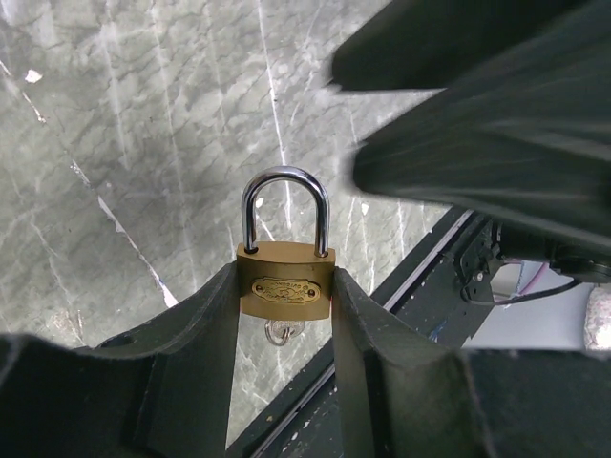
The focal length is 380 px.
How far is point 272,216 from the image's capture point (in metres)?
0.273

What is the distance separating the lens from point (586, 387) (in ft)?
0.105

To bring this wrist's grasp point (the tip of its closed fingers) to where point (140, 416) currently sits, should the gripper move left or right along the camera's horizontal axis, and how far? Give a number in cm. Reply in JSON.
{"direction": "left", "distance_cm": 2.0}

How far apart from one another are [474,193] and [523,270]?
1.726 ft

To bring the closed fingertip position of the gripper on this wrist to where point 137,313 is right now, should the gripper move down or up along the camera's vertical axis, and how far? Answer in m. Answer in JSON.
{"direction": "down", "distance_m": 0.031}

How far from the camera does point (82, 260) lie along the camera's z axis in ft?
0.661

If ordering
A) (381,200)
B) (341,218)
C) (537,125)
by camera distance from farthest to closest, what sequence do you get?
(381,200), (341,218), (537,125)

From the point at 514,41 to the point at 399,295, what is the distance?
28.4 cm

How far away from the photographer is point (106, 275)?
0.209 metres

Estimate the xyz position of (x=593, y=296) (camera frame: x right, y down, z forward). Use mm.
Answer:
(559, 125, 714)

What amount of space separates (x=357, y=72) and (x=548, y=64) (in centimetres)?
7.1

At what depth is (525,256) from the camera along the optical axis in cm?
43.8

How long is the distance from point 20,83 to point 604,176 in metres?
0.236

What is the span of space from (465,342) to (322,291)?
0.372 m

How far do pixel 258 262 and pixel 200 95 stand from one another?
0.146 m

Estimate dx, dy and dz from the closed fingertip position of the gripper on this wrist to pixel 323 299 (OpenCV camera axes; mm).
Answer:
(13, 9, -3)

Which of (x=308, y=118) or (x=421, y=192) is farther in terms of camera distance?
(x=308, y=118)

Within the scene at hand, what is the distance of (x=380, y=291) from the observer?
35.6cm

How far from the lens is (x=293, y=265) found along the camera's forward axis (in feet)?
0.445

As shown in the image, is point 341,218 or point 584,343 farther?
point 584,343

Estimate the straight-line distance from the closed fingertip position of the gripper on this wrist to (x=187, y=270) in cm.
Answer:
11.2

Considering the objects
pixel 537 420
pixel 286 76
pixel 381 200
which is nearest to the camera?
pixel 537 420

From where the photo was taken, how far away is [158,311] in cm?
22.8

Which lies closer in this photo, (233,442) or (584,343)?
(233,442)

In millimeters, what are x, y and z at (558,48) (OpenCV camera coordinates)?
(48, -35, 70)

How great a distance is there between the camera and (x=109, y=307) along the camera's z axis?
8.31 inches

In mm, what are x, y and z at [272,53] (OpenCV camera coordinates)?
(-22, -126, 263)
